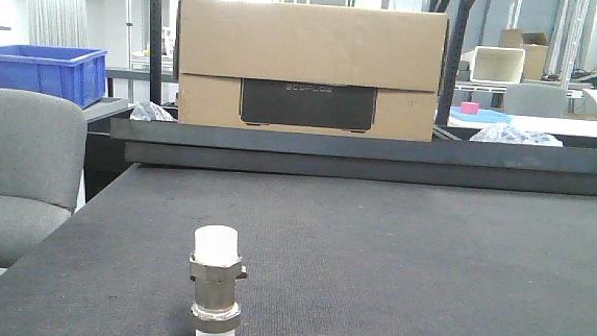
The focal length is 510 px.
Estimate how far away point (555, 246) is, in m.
0.673
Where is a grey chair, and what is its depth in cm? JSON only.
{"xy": [20, 152], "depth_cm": 110.5}
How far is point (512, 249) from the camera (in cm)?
65.1
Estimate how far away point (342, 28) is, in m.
0.883
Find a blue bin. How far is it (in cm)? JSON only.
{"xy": [34, 70], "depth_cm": 143.9}
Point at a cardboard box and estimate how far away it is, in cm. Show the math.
Pixel: (309, 60)
Edges: (178, 60), (440, 77)
Apparent size = sqrt((440 - 178)^2 + (77 - 60)^2) = 263 px
True size: about 46.5 cm
Distance from the camera = focal length * true size / apparent size = 510 * 46.5 / 263 = 90.2 cm
